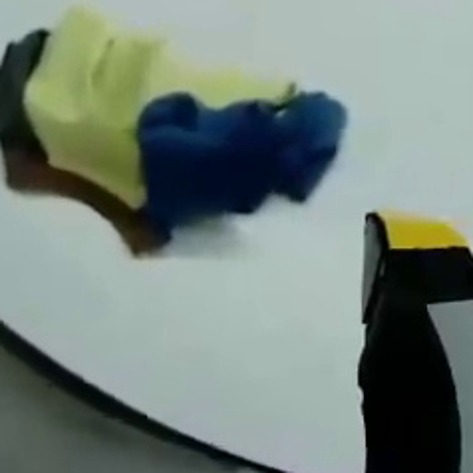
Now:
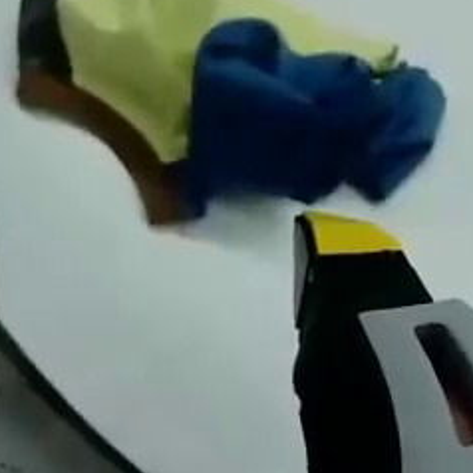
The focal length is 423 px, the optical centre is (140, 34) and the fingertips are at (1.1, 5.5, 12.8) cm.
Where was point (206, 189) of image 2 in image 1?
[167, 221]
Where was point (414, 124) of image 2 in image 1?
[316, 138]
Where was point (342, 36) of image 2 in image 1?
[252, 82]
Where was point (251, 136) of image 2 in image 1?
[188, 177]
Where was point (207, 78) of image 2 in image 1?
[148, 143]
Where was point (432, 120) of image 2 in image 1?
[333, 130]
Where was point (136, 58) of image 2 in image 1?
[94, 138]
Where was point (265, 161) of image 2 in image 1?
[203, 191]
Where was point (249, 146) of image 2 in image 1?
[189, 183]
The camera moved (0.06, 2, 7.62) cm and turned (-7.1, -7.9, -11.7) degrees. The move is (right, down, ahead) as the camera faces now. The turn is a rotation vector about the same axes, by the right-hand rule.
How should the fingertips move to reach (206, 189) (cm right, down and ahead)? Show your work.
Match in image 1: (167, 221)
Lens distortion: too large to triangulate
Depth by eye ≈ 19.1 cm
Right of the camera ≈ 3.2 cm
Down from the camera ≈ 7.4 cm
Offset = (right, down, depth) − fingertips = (3.2, 7.4, 19.1) − (1.1, 5.5, 12.8) = (2.1, 1.9, 6.3) cm
Between the fingers? no
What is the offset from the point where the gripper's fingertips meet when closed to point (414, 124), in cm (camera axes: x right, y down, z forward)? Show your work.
Match in image 1: (316, 138)
Lens distortion: too large to triangulate
Depth by eye ≈ 19.0 cm
Right of the camera ≈ 14.8 cm
Down from the camera ≈ 4.8 cm
Offset = (right, down, depth) − fingertips = (14.8, 4.8, 19.0) − (1.1, 5.5, 12.8) = (13.7, -0.7, 6.2) cm
Between the fingers? no
